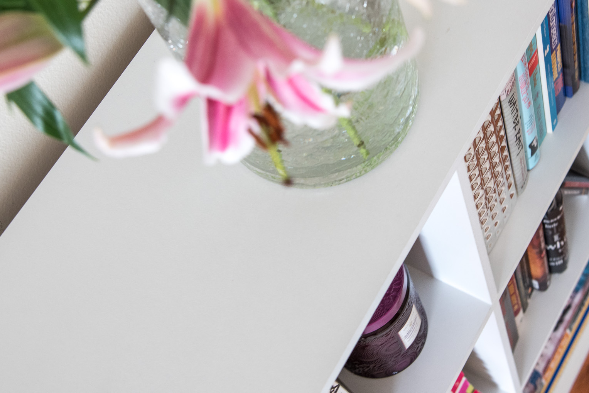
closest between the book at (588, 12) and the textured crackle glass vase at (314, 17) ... The textured crackle glass vase
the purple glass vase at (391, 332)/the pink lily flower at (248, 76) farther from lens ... The purple glass vase
